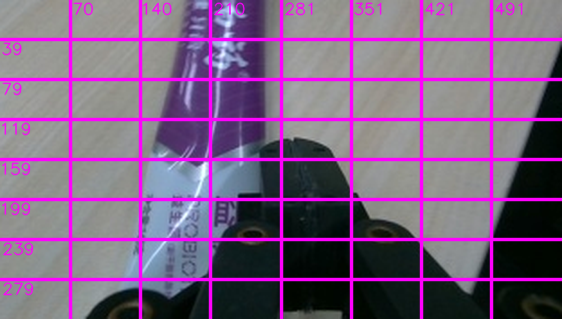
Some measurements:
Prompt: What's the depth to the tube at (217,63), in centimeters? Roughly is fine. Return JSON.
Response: {"estimate_cm": 12}

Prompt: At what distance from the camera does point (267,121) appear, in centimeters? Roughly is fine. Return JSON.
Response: {"estimate_cm": 14}

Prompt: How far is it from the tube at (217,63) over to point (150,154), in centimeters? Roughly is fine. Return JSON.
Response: {"estimate_cm": 4}

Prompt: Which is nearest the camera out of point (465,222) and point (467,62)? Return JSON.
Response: {"estimate": "point (465,222)"}

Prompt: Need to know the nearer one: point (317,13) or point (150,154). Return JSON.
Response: {"estimate": "point (150,154)"}

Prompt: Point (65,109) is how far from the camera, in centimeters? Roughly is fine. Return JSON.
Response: {"estimate_cm": 14}

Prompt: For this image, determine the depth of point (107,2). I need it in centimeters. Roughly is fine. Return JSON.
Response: {"estimate_cm": 16}

